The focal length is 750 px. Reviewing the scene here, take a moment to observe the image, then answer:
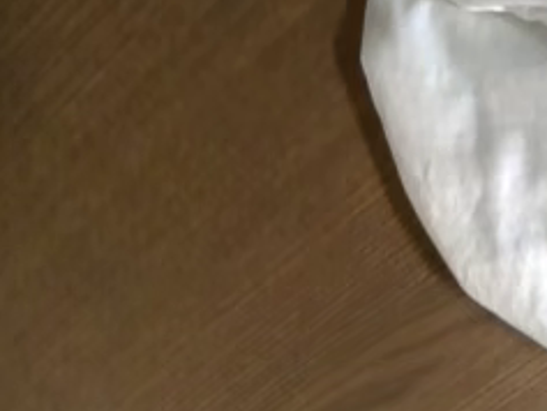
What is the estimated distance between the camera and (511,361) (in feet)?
0.926

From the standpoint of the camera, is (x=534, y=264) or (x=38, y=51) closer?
(x=534, y=264)

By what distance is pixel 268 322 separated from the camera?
294 mm

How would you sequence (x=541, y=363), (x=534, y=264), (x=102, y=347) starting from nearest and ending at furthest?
(x=534, y=264) → (x=541, y=363) → (x=102, y=347)

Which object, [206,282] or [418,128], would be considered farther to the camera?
[206,282]

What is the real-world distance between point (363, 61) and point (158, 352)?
5.49 inches

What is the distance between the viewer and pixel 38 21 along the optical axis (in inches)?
11.55

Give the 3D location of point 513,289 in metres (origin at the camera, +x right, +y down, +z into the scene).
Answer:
(0.084, 0.029, 0.255)

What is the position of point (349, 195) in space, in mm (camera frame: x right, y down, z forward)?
(29, -4, 284)

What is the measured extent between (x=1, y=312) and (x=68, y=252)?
4.0 centimetres

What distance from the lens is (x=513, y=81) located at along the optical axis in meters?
0.244

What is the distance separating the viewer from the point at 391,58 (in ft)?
0.848

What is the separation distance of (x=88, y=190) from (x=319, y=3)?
11.4cm

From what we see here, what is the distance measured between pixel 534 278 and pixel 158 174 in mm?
145

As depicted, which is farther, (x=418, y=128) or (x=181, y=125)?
(x=181, y=125)

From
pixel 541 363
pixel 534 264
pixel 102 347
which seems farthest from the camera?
pixel 102 347

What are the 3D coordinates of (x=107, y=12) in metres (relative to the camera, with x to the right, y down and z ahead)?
(-0.062, -0.072, 0.289)

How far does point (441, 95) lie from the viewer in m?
0.254

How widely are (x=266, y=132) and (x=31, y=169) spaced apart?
95mm

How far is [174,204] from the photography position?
29.4cm

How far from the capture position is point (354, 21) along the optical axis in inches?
10.90

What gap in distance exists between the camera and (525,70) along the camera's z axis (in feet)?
0.793
